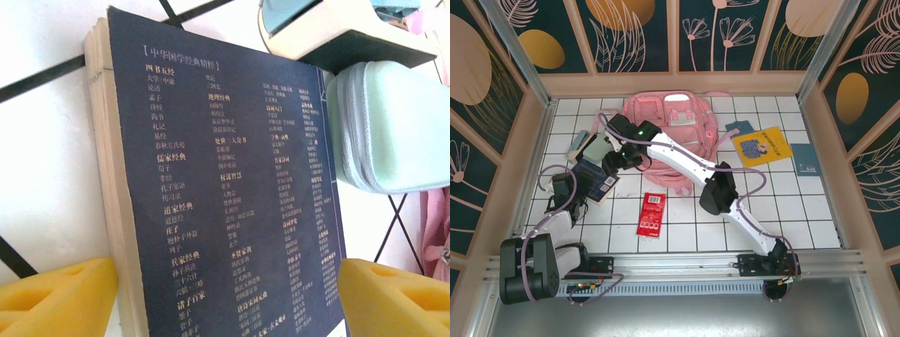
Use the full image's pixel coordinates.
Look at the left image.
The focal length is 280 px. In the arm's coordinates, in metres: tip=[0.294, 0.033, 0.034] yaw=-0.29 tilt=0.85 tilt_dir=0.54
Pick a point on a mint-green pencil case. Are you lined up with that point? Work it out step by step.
Mint-green pencil case: at (394, 126)
Spot straight below the gripper: (214, 267)
Offset right in the image ≈ 0.097 m
Offset up in the image ≈ 0.063 m
Image right, in the arm's axes = (cos(yaw), sin(yaw)) = (cos(-0.29), sin(-0.29)) = (0.958, -0.286)
Image up, in the arm's axes = (-sin(yaw), cos(yaw)) = (0.286, 0.958)
Move = offset right × image right + offset up × image up = 0.097 × (0.958, -0.286) + 0.063 × (0.286, 0.958) = (0.111, 0.033) m
Goal = tip + move = (0.294, 0.033) + (0.111, 0.033) = (0.405, 0.066) m
Distance to move = √(0.111² + 0.033²) = 0.116 m
Lined up (within 0.02 m)? 0.116 ≥ 0.02, so no
